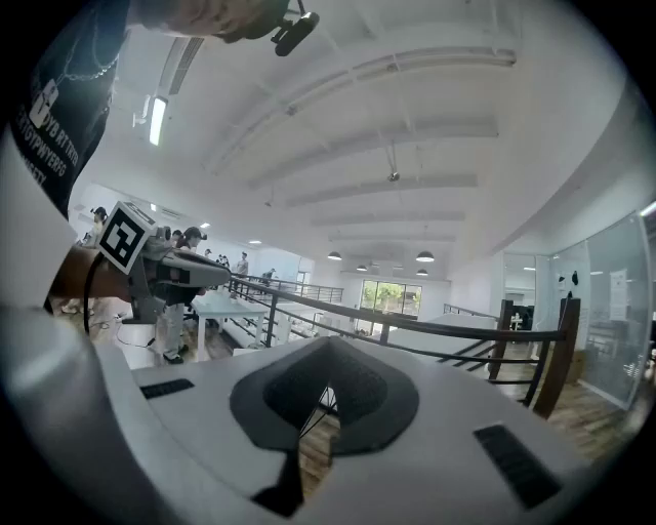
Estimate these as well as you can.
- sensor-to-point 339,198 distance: 4.6 meters
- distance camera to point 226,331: 2.4 meters
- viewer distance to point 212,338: 2.1 meters
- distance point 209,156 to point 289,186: 2.4 meters
